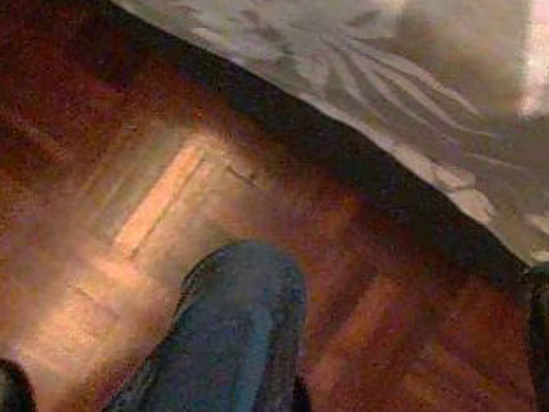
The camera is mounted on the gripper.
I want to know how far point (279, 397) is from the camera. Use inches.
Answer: Around 2.9 in.
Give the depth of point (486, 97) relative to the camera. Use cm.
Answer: Around 28.3 cm.
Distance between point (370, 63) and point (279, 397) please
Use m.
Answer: Around 0.264 m.
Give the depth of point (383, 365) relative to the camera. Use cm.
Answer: Around 65.3 cm.
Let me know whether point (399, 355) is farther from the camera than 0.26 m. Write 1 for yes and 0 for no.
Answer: 1
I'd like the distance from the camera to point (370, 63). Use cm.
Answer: Around 32.1 cm.
